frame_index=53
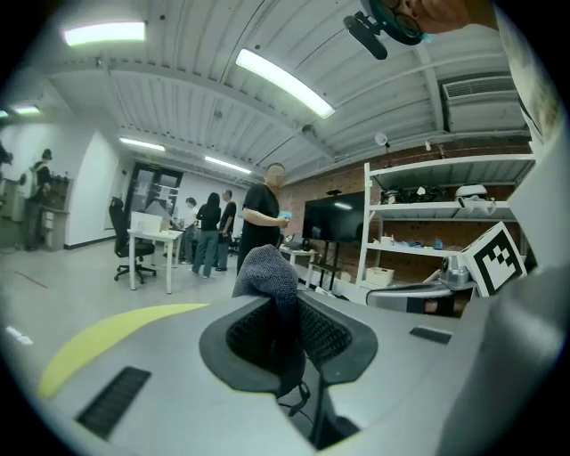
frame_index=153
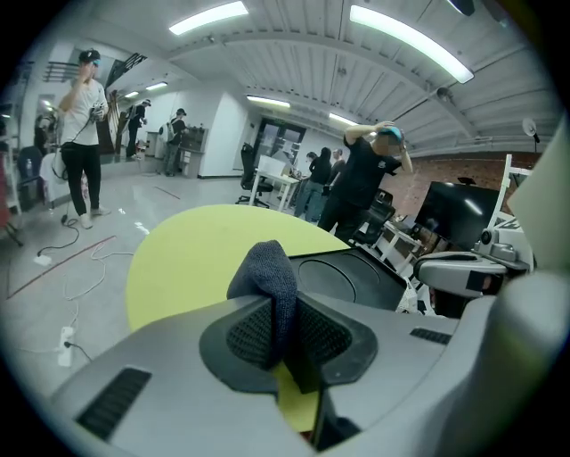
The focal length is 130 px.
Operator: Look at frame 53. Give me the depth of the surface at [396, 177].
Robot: 1.32 m, roughly.
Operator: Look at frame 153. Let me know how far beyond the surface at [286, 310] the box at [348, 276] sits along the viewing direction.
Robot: I'd say 0.11 m.
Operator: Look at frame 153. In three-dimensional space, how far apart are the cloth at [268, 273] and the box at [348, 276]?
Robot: That's roughly 0.16 m.
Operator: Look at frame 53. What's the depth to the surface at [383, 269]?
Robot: Around 1.44 m.
